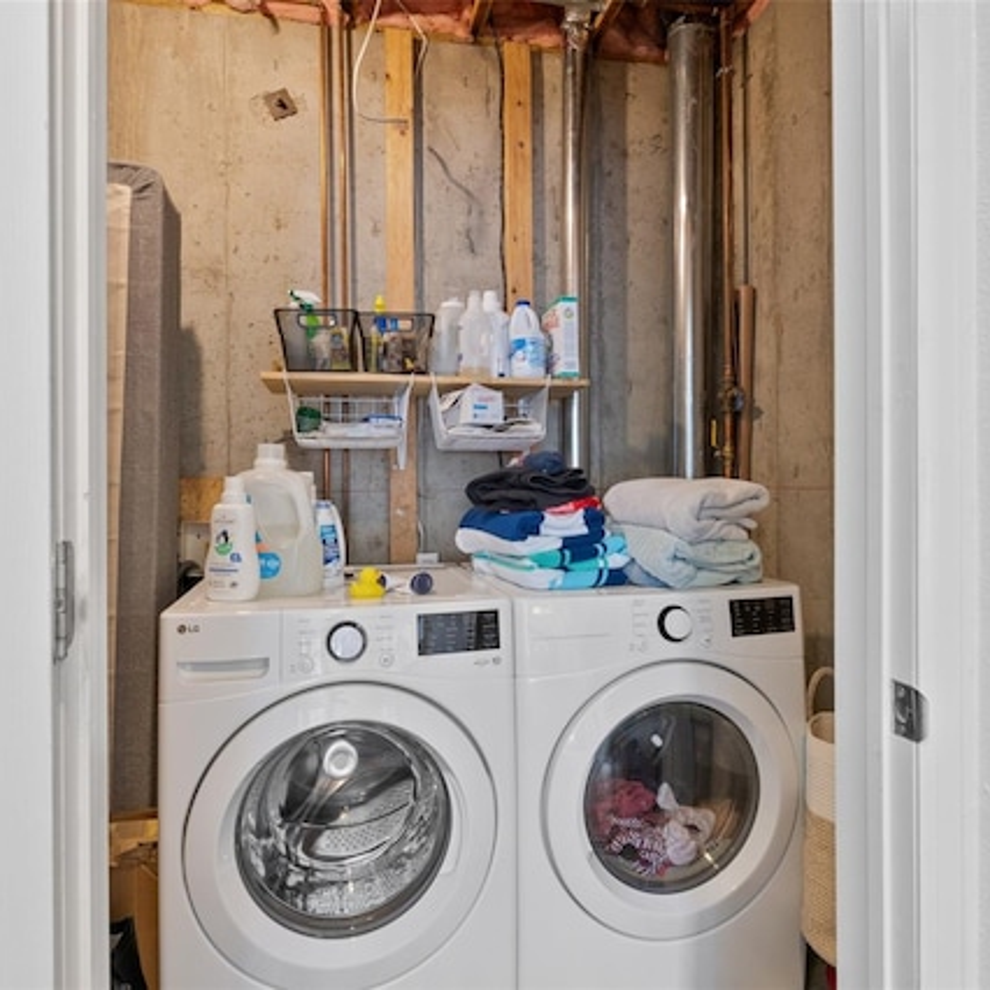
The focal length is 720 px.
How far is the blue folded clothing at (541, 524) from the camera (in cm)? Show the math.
Edges: (458, 525), (604, 524)
Real span: about 32.5 cm
Span in the image = sqrt((604 - 458)^2 + (525 - 524)^2) = 146 px
Depth = focal length * real span / span in the image = 720 * 32.5 / 146 = 160.3 cm
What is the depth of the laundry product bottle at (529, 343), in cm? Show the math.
Edges: (526, 299), (526, 378)
Real span: about 21.0 cm
Span in the image = 378 - 299 = 79 px
Depth = focal length * real span / span in the image = 720 * 21.0 / 79 = 191.4 cm
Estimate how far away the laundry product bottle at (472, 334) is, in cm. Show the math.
Edges: (474, 290), (474, 378)
Real span: about 23.5 cm
Span in the image = 378 - 290 = 88 px
Depth = focal length * real span / span in the image = 720 * 23.5 / 88 = 192.3 cm
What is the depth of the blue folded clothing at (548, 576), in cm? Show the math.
Edges: (476, 572), (627, 575)
Real span: about 33.1 cm
Span in the image = sqrt((627 - 476)^2 + (575 - 572)^2) = 151 px
Depth = focal length * real span / span in the image = 720 * 33.1 / 151 = 157.8 cm
